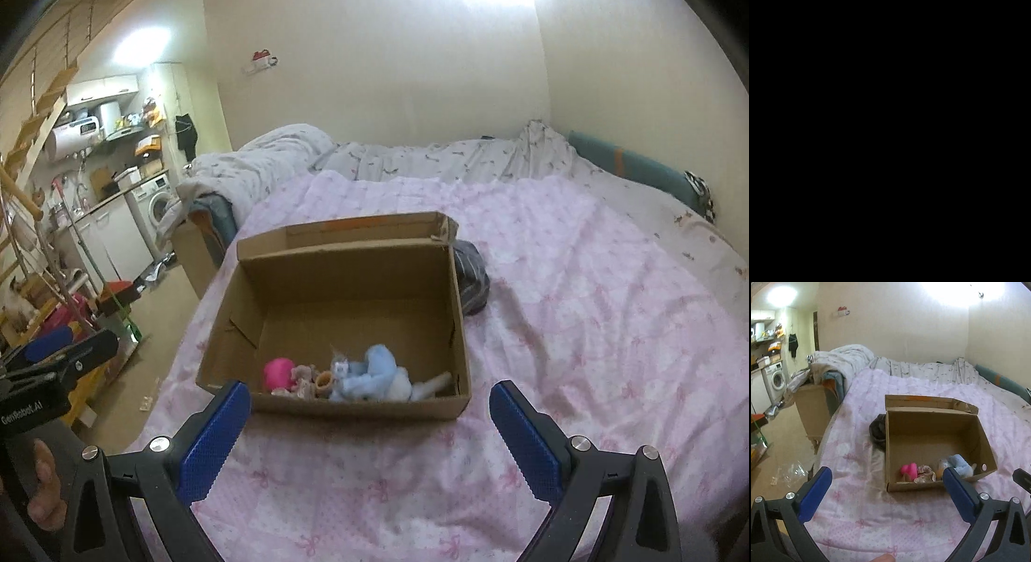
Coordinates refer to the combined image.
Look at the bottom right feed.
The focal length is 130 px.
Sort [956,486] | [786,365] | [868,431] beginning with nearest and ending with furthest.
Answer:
[956,486]
[868,431]
[786,365]

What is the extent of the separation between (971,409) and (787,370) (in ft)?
10.641

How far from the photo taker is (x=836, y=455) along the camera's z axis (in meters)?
0.375

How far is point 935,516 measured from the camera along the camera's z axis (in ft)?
0.753

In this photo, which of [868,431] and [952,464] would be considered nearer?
[952,464]

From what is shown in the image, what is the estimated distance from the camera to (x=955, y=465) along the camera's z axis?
0.306 m

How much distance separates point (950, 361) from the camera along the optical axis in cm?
164.6

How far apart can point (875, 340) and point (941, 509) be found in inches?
70.22

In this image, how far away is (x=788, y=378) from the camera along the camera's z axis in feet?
7.125

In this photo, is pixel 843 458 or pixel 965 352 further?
pixel 965 352

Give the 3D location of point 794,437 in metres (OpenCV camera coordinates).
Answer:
(-1.058, 0.155, 1.165)

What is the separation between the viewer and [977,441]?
344mm

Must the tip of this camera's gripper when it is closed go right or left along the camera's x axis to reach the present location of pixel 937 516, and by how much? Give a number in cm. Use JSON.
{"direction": "right", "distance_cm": 11.0}

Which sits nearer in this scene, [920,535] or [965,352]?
[920,535]

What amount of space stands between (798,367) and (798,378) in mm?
2671

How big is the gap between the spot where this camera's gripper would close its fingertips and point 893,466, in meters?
0.232

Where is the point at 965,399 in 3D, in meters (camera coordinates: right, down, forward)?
(0.480, -0.148, 0.759)

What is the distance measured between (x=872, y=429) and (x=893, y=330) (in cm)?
155.8

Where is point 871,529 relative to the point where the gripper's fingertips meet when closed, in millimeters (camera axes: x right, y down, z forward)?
(-35, 179, 75)

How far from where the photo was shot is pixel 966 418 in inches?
14.33

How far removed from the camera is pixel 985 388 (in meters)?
1.052

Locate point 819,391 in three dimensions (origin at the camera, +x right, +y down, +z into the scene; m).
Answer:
(-0.447, -0.201, 0.734)

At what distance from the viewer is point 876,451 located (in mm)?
405

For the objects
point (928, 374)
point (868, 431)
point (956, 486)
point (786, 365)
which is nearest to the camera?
point (956, 486)

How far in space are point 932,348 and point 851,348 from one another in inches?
42.60

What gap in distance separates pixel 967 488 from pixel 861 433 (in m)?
0.416

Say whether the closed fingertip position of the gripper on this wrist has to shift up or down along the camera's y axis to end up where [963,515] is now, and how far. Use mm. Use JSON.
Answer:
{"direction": "down", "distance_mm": 20}
